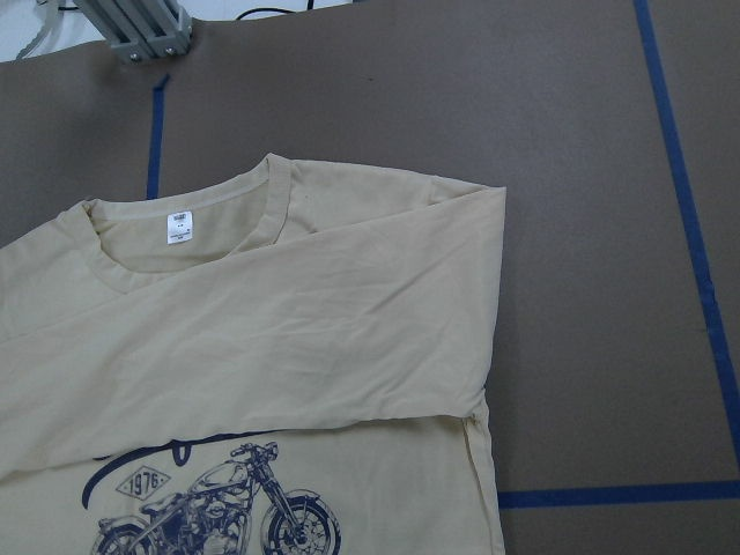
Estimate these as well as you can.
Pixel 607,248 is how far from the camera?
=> Approximately 36.8 centimeters.
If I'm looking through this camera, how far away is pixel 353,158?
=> I'd say 41.9 centimeters.
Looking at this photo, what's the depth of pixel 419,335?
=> Its depth is about 36.4 centimeters.
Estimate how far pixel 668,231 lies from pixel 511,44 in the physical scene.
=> Just about 18.9 centimeters.
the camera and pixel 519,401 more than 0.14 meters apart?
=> yes
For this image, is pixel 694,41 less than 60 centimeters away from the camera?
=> yes
